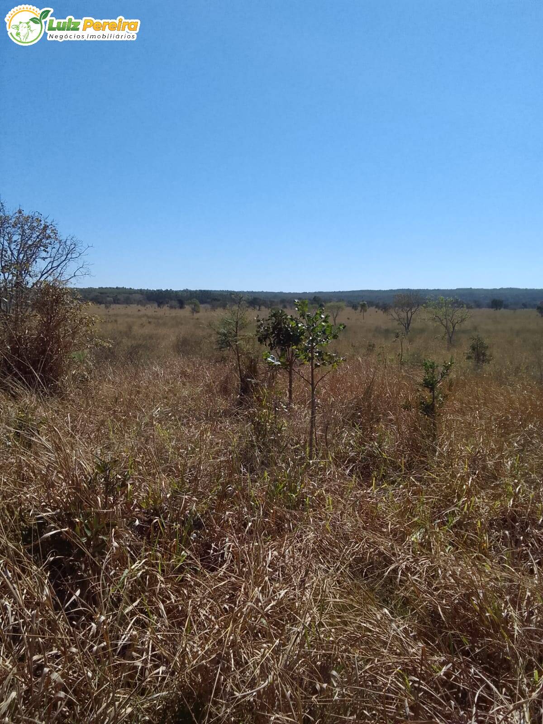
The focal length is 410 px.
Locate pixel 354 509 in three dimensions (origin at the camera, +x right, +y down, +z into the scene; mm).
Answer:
(601, 1064, 2984)

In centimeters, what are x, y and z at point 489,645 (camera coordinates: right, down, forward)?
(99, 128, 187)

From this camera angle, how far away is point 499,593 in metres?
2.13

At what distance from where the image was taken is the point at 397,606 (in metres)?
2.21

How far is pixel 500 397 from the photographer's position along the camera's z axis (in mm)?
5293

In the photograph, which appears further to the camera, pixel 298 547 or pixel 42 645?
pixel 298 547

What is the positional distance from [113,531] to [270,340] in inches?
128

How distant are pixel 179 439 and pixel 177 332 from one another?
45.0ft

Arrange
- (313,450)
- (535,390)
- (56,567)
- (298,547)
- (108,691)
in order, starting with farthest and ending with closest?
(535,390) > (313,450) > (298,547) > (56,567) > (108,691)

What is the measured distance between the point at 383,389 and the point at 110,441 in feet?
11.7

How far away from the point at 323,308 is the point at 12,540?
3.18 meters

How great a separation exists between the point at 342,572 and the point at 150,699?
3.98ft

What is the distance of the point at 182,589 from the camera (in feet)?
7.01

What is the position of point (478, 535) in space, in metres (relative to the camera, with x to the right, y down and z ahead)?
(1.35, 1.14, 2.71)

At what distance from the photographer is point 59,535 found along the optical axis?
2.27 meters

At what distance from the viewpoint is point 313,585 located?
86.4 inches

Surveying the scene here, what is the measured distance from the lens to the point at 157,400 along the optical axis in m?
5.28

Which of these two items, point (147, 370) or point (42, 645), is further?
point (147, 370)

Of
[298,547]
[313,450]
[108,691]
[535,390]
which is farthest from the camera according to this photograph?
[535,390]

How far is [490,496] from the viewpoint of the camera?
3182 millimetres

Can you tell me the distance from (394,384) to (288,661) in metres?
4.52

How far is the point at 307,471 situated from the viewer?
3.45 metres
